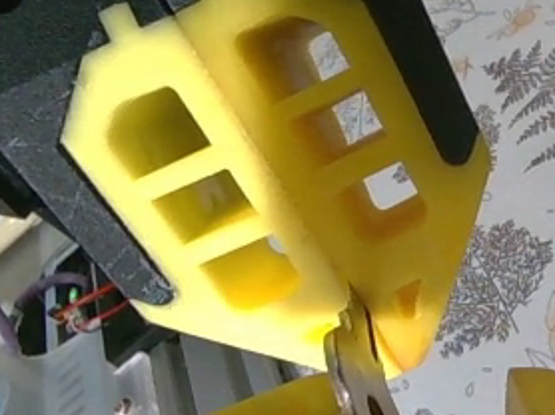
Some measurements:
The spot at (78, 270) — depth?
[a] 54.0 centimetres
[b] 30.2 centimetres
[a] 54.0 centimetres
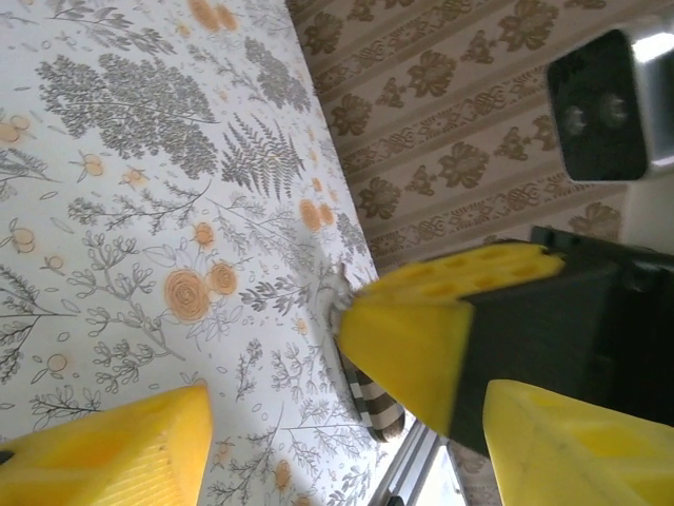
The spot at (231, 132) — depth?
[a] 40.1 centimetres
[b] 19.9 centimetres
[a] 40.1 centimetres
